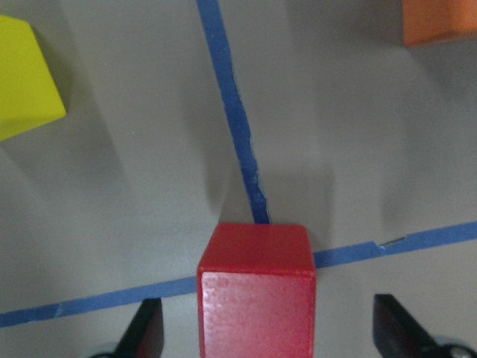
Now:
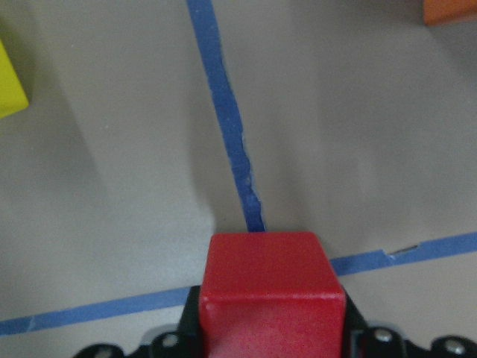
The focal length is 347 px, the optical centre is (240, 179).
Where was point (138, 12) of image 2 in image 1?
[162, 36]
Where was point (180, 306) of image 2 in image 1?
[194, 294]
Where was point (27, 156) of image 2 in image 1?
[62, 159]
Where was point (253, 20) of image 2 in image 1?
[259, 43]
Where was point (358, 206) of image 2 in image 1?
[351, 202]
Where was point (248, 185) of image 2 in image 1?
[255, 183]
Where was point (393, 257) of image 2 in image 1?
[384, 248]
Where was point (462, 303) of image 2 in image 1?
[446, 290]
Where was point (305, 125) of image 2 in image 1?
[304, 131]
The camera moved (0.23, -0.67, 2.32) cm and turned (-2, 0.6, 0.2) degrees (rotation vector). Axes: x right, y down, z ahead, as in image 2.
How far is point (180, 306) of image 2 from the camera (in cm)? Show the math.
Match in image 1: (194, 294)
Lens distortion: small
With the camera's turn undone = (194, 294) rotated by (2, -0.6, -0.2) degrees = (191, 281)
Parallax in y = 281 - 306 = -25 px
Pixels from centre = 281 - 179 = 102 px
Depth = (focal length · move down - pixels from centre · move ahead) / parallax = (347 · (-0.67) - 102 · 2.32) / (-25) = (-232.49 - 236.64) / (-25) = -469.13 / (-25) = 18.8 cm
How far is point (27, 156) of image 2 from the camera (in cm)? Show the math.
Match in image 1: (62, 159)
Lens distortion: small
With the camera's turn undone = (62, 159) rotated by (2, -0.6, -0.2) degrees = (57, 147)
Parallax in x = 57 - 27 = 30 px
Pixels from centre = 57 - 240 = -183 px
Depth = (focal length · move right - pixels from centre · move ahead) / parallax = (347 · 0.23 - (-183) · 2.32) / 30 = (79.81 - (-424.56)) / 30 = 504.37 / 30 = 16.8 cm
